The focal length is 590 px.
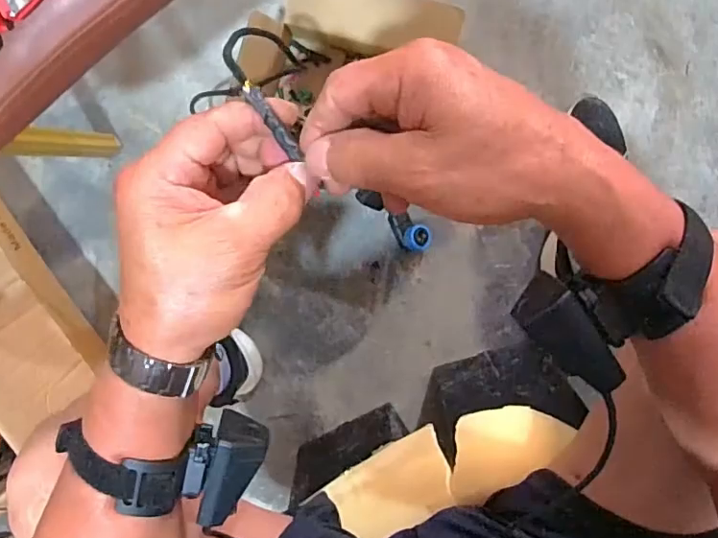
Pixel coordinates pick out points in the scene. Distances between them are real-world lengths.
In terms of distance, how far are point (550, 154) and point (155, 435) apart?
0.222 metres

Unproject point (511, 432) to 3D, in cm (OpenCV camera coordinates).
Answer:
(15.3, 16.0, 55.4)

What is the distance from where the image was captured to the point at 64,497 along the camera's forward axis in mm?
276

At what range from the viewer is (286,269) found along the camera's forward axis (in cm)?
78.7

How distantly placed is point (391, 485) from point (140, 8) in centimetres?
49.2

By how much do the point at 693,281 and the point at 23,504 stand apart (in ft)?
1.368

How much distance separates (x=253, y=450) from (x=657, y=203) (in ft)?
0.788

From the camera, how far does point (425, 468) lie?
1.880 ft

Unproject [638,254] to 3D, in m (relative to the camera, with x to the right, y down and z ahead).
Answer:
(0.124, -0.005, 0.240)

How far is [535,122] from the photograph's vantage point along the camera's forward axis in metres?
0.232

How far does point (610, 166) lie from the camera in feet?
0.774

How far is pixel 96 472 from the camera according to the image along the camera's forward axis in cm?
27.1

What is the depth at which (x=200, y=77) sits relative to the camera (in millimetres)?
719

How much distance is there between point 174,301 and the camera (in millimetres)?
246

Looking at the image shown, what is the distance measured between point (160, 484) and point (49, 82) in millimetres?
246

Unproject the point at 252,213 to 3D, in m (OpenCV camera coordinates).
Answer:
(-0.046, -0.024, 0.253)

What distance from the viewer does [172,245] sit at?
240 mm

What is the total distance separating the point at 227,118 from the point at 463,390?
571mm
